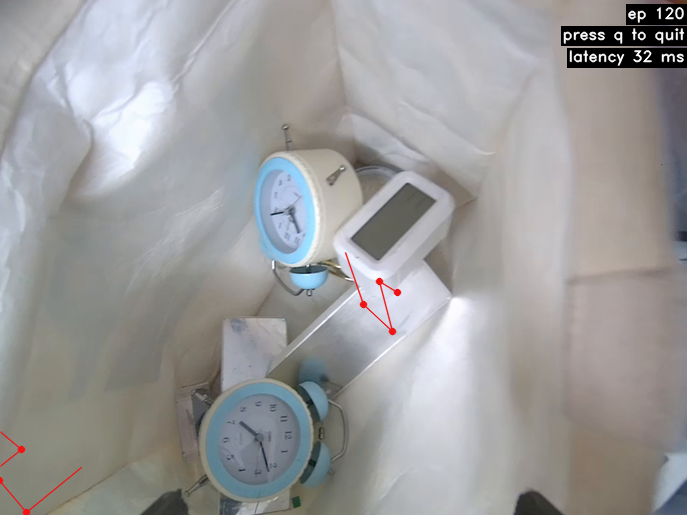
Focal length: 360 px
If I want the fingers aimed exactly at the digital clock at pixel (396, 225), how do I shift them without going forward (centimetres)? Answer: right by 3.0 cm / up by 1.9 cm
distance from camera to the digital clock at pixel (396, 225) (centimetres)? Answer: about 26.5 cm
